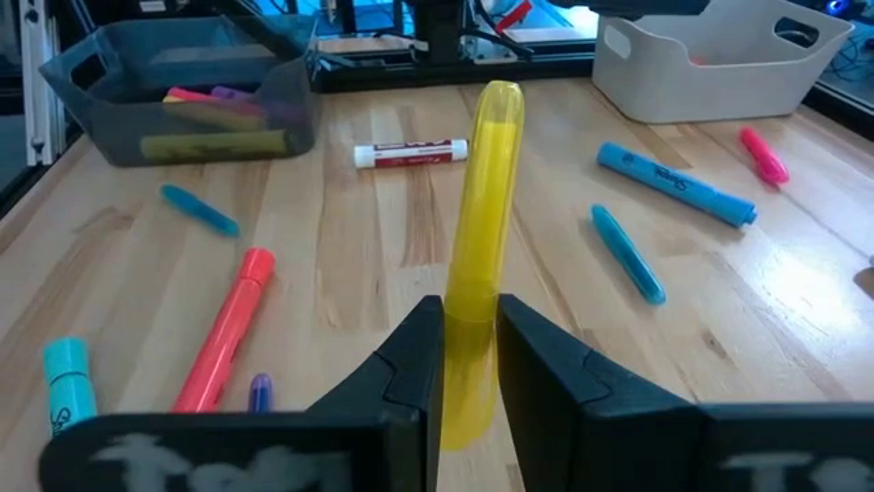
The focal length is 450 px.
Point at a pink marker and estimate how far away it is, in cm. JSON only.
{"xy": [769, 166], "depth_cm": 35.5}
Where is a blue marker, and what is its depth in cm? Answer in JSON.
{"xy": [724, 205], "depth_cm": 30.9}
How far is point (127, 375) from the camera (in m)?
0.227
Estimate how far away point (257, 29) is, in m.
0.430
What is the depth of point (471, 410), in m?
0.108
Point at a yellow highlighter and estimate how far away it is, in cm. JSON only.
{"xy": [489, 178], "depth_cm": 9.8}
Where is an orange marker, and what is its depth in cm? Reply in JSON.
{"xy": [198, 398], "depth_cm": 20.4}
